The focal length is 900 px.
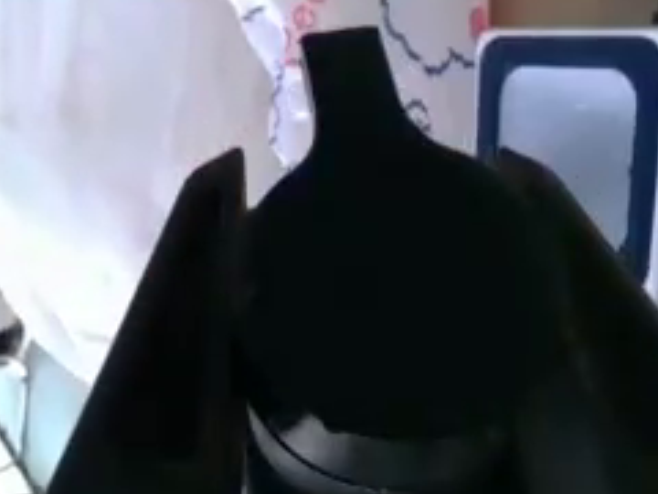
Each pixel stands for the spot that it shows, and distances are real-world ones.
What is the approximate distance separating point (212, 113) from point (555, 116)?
10.60 inches

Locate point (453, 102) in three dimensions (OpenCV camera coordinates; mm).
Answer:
(55, -64, 395)

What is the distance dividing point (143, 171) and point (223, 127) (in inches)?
2.26

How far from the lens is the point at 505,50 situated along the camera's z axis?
0.345m

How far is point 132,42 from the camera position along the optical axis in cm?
53.2

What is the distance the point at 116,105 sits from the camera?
0.533m

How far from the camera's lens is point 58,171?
503 mm

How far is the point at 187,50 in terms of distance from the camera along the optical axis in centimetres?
54.1

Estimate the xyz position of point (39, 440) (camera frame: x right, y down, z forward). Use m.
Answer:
(-0.973, 0.649, 2.972)

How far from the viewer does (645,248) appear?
0.299 meters

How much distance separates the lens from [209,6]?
0.532 m

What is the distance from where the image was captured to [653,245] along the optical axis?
0.973 ft

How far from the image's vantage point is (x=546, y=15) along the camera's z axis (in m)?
0.417

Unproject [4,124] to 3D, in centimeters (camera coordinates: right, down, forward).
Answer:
(-18.3, -6.9, 49.4)
